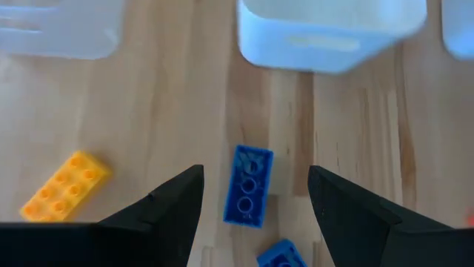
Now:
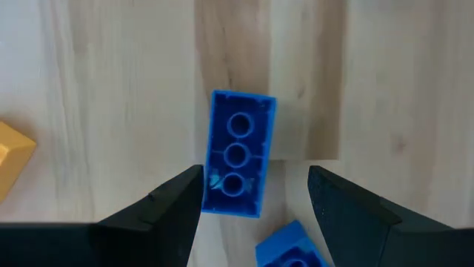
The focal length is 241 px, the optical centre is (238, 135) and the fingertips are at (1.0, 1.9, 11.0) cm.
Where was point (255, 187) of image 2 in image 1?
[259, 207]
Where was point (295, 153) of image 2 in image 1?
[284, 190]
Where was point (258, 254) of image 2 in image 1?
[259, 261]
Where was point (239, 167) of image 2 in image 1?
[250, 193]
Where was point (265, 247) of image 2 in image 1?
[264, 256]
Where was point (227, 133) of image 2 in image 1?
[243, 171]
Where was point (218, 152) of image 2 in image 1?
[237, 184]
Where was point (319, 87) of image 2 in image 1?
[299, 148]
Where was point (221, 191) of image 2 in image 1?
[237, 209]
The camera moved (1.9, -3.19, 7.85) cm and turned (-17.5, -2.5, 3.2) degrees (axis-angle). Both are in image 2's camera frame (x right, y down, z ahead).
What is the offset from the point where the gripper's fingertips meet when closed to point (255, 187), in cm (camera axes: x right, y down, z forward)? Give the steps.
In image 1: (259, 207)
Lens distortion: small
Corrected for the turn = (259, 207) rotated by (17.5, 2.5, -3.2) degrees = (270, 130)
Parallax in y = 130 - 187 = -57 px
Pixels from centre = 130 - 135 = -5 px
Depth = (focal length × move down - pixels from centre × move ahead) / parallax = (241 × (-3.19) - (-5) × 7.85) / (-57) = (-768.79 - (-39.25)) / (-57) = -729.54 / (-57) = 12.8 cm
Right of the camera = (x - centre x) × depth / focal length = (255 - 238) × 12.8 / 241 = 0.9 cm
Down from the camera = (y - centre y) × depth / focal length = (187 - 135) × 12.8 / 241 = 2.8 cm
From the fingertips = (right, down, depth) - fingertips = (0.9, 2.8, 12.8) - (1.0, 1.9, 11.0) = (-0.1, 0.9, 1.8) cm
Would the fingertips close on that exact spot? maybe
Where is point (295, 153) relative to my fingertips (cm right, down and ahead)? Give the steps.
In image 1: (284, 190)
Lens distortion: small
Corrected for the turn = (284, 190) rotated by (17.5, 2.5, -3.2) degrees = (295, 113)
Parallax in y = 113 - 153 = -40 px
Pixels from centre = 113 - 135 = -22 px
Depth = (focal length × move down - pixels from centre × move ahead) / parallax = (241 × (-3.19) - (-22) × 7.85) / (-40) = (-768.79 - (-172.7)) / (-40) = -596.09 / (-40) = 14.9 cm
Right of the camera = (x - centre x) × depth / focal length = (295 - 238) × 14.9 / 241 = 3.5 cm
Down from the camera = (y - centre y) × depth / focal length = (153 - 135) × 14.9 / 241 = 1.1 cm
From the fingertips = (right, down, depth) - fingertips = (3.5, 1.1, 14.9) - (1.0, 1.9, 11.0) = (2.5, -0.8, 3.9) cm
Would the fingertips close on that exact spot? no
